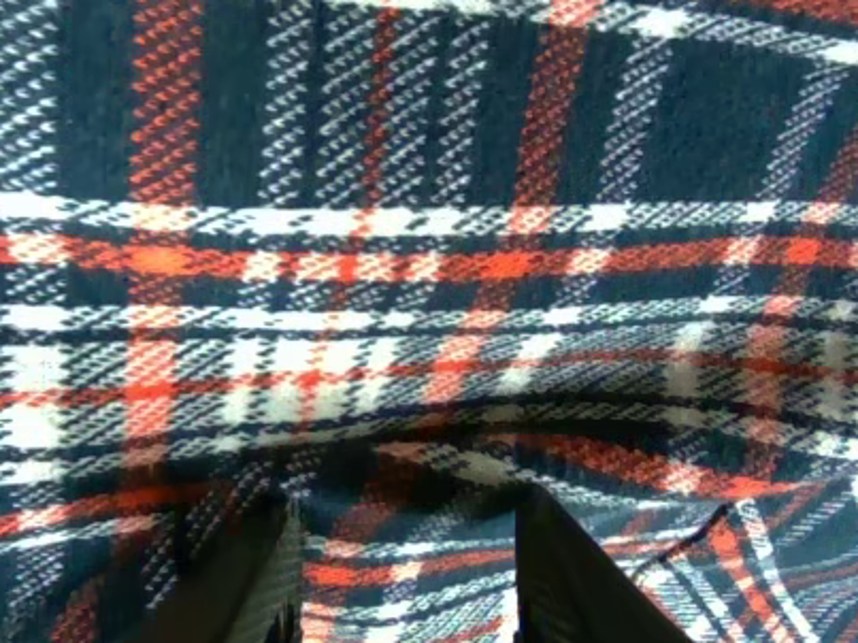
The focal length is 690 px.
The side-to-side move that centers the gripper on the plaid garment located at [367, 205] is 0.4 cm to the left.
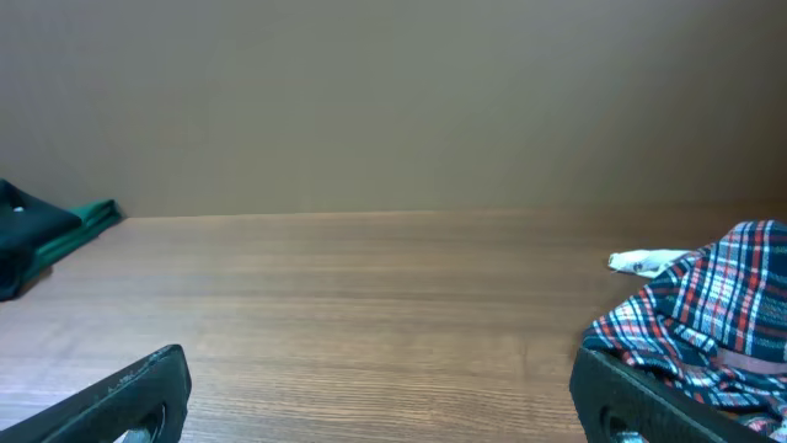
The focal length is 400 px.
The side-to-side move that centers the gripper on the plaid garment located at [708, 308] is 26.2 cm to the right.
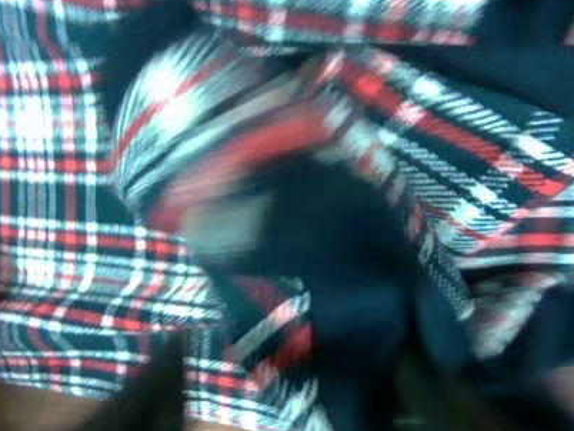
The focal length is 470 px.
The side-to-side move that centers the gripper on the plaid garment located at [13, 287] is 14.9 cm to the left.
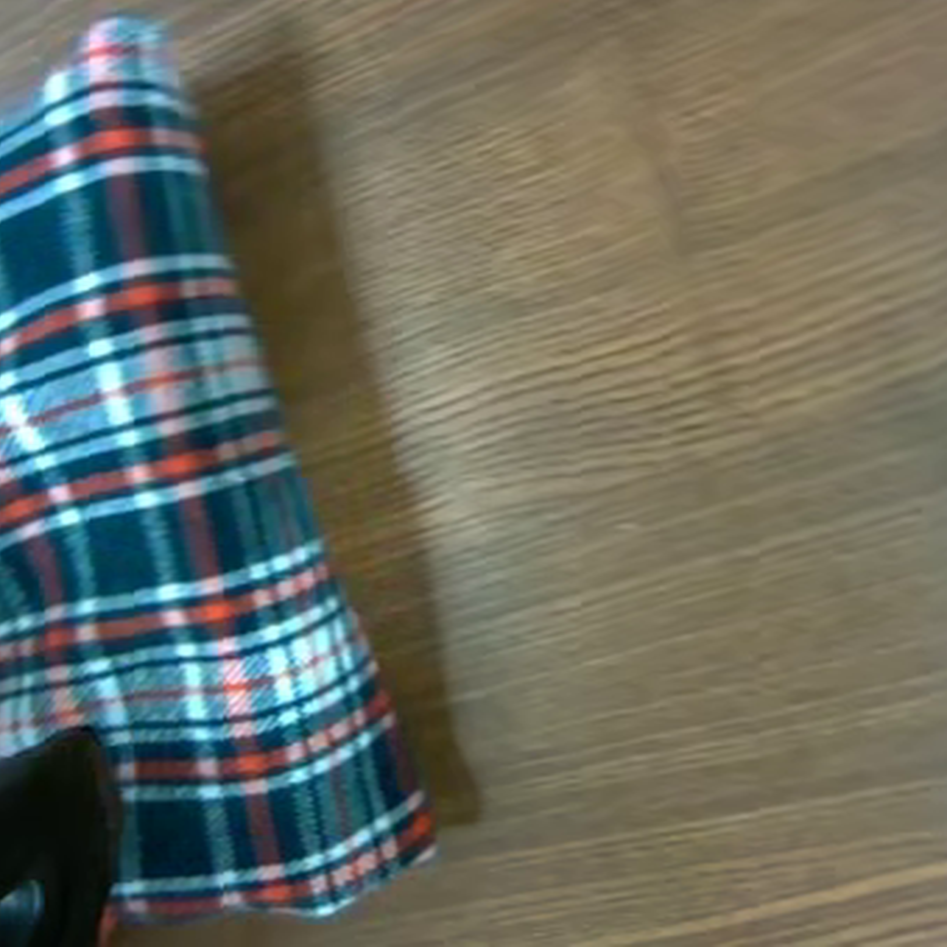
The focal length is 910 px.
The side-to-side move that centers the gripper on the plaid cloth located at [6, 554] is 14.4 cm to the left.
